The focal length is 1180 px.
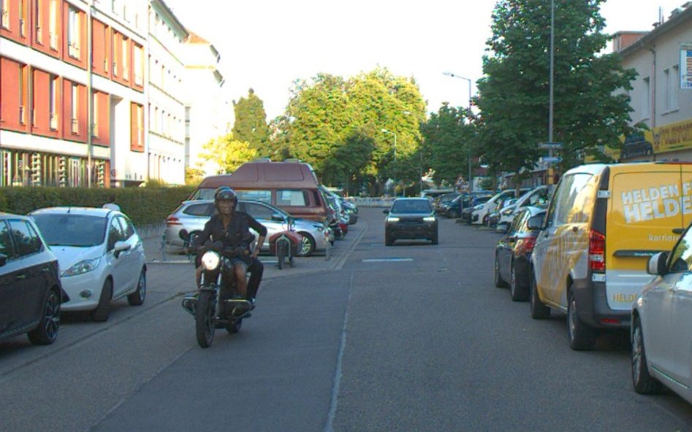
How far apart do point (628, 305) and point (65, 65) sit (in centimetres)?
4879

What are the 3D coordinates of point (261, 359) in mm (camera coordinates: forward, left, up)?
(11518, 809, -1321)

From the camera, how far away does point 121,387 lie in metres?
10.2

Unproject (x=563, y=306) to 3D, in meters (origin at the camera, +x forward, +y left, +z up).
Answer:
(13.67, -2.54, -1.01)

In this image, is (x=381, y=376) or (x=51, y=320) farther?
(x=51, y=320)

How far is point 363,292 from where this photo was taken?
1930 centimetres

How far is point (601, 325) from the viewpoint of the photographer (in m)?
11.7

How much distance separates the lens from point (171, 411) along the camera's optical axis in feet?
29.0

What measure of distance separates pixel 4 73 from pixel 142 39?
26201 mm

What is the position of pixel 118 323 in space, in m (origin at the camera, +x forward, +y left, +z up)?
(16.26, 3.06, -1.39)

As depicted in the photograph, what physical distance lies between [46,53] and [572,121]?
2444 centimetres

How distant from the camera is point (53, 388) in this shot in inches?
411

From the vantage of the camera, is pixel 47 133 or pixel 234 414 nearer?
pixel 234 414

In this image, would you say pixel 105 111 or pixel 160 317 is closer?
pixel 160 317

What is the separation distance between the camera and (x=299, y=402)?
896 cm

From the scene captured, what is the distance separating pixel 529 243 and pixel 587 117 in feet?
87.2

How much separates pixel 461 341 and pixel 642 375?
3.32 m

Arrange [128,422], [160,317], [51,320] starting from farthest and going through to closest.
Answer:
1. [160,317]
2. [51,320]
3. [128,422]

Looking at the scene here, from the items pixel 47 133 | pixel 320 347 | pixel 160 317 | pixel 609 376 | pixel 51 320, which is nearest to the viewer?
pixel 609 376

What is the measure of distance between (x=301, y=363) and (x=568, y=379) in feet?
8.31

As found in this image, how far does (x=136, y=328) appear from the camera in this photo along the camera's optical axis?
1579cm

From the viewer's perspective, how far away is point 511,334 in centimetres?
1331

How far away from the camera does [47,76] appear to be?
54.0 m
